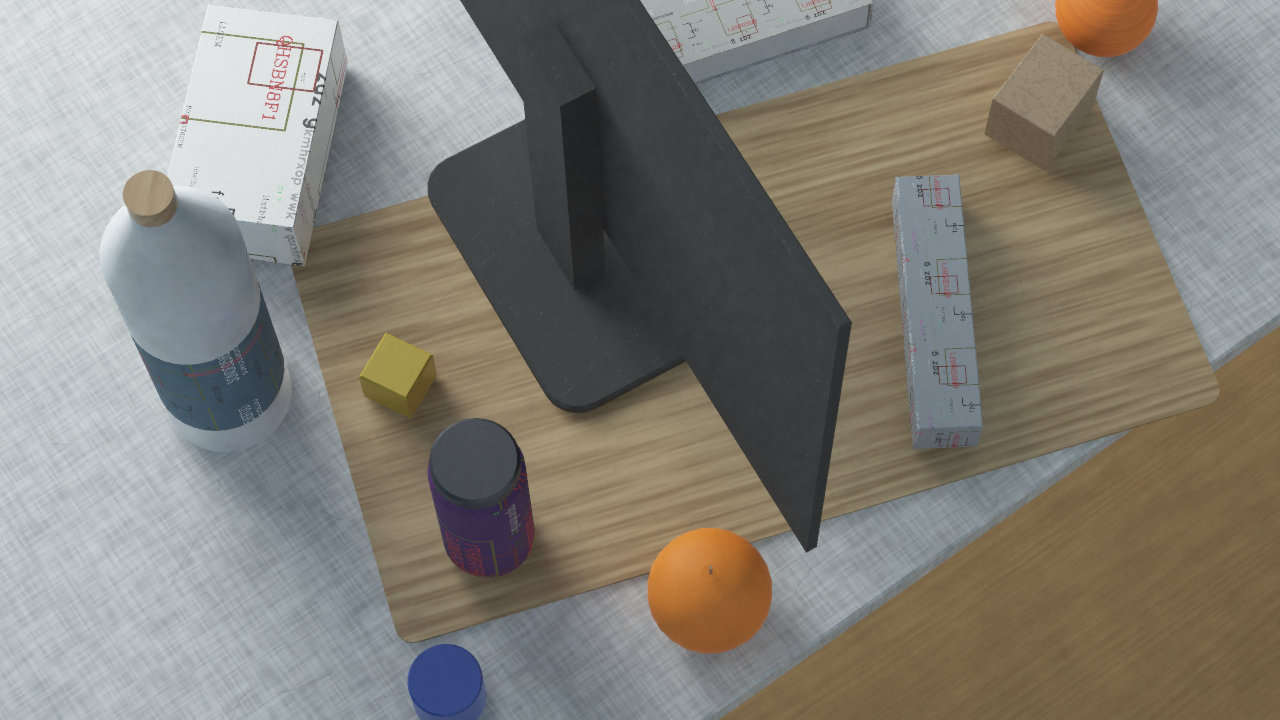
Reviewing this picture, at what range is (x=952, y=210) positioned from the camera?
1856 mm

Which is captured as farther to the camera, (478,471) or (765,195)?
(478,471)

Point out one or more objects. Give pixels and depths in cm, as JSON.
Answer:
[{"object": "cube", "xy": [398, 375], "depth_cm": 181.2}]

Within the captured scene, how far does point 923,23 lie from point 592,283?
32.4 centimetres

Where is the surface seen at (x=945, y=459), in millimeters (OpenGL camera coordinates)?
(209, -68, -1824)

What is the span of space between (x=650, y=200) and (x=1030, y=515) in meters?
1.11

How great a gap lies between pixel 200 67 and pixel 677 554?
0.49 meters

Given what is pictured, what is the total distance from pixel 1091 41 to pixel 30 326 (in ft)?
2.56

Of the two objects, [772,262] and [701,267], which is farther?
[701,267]

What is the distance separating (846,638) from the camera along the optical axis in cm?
259.9

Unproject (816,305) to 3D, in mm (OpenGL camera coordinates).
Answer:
(93, 29, -1405)

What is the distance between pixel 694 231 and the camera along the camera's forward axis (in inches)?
61.98

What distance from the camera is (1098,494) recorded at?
8.710ft

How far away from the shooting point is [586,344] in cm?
185.0

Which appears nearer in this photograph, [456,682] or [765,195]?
[765,195]

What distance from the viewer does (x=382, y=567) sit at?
5.899 feet

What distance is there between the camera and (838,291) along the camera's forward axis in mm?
1874

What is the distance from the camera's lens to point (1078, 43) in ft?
6.28
